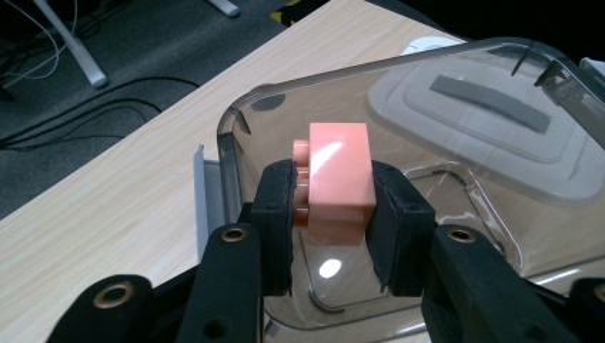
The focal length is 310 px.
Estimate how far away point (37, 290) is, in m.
0.283
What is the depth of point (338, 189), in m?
0.095
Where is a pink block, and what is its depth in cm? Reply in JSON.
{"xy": [337, 209], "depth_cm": 9.4}
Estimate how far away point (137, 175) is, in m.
0.344
